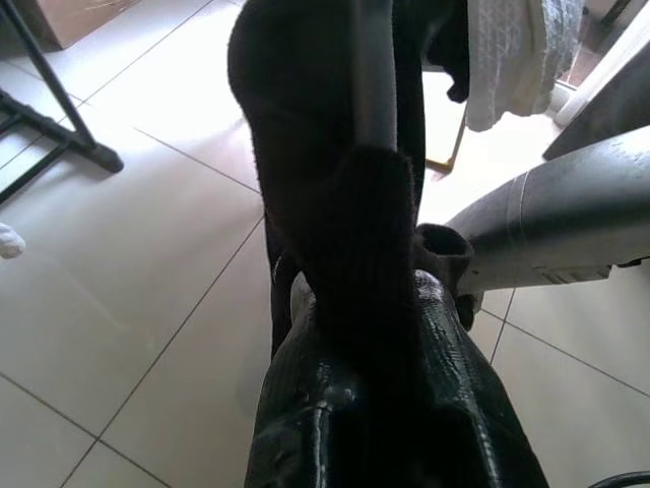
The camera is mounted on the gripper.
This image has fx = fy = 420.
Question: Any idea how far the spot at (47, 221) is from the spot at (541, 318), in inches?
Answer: 40 in.

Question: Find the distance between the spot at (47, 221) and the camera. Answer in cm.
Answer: 81 cm.

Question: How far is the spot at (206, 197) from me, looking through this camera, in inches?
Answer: 34 in.

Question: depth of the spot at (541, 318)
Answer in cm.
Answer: 83 cm.

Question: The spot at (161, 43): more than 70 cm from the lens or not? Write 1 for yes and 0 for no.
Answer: 1

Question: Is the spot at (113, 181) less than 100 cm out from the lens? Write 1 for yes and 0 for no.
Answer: 1

